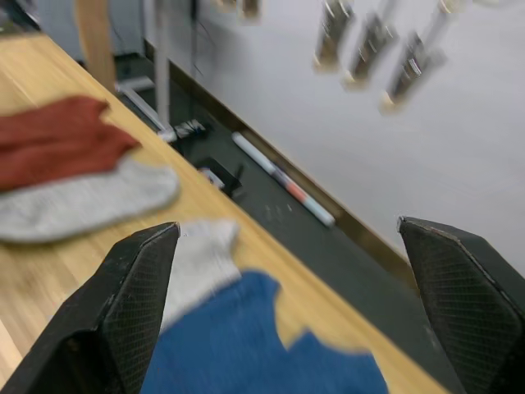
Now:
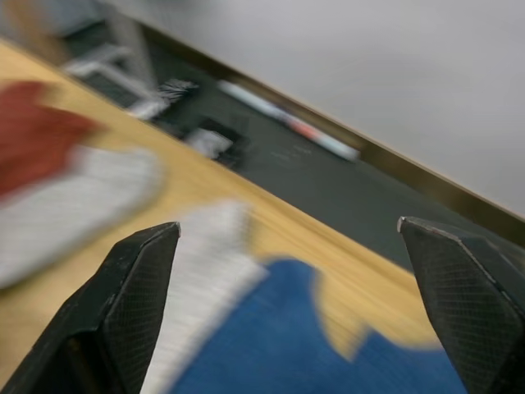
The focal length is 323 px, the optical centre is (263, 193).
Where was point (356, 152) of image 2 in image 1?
[332, 218]
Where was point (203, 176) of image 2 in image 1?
[209, 199]
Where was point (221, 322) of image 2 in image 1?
[201, 303]
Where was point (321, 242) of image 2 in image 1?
[286, 266]
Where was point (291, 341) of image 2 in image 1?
[250, 327]
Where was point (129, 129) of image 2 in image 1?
[159, 151]
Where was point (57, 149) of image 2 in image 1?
[104, 153]
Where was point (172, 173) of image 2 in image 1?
[186, 191]
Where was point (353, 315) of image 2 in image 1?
[297, 320]
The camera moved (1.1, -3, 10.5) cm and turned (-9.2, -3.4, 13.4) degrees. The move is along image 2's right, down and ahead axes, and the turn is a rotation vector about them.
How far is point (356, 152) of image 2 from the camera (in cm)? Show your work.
Match in image 1: (332, 218)
Lens distortion: small
Without the rotation = (332, 218) rotated by (9.2, 3.4, -13.4) degrees = (350, 147)
Disparity in x = 350 - 356 = -6 px, too small to triangulate
Depth by eye ≈ 119.2 cm
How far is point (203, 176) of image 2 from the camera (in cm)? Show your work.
Match in image 1: (209, 199)
Lens distortion: small
Without the rotation = (209, 199) rotated by (9.2, 3.4, -13.4) degrees = (225, 158)
Disparity in x = 225 - 203 = 22 px
Pixels from centre = 225 - 263 = -38 px
Depth = (focal length · move right - pixels from centre · move ahead) / disparity = (323 · 1.1 - (-38) · 10.5) / 22 = (355.3 - (-399)) / 22 = 754.3 / 22 = 34.3 cm
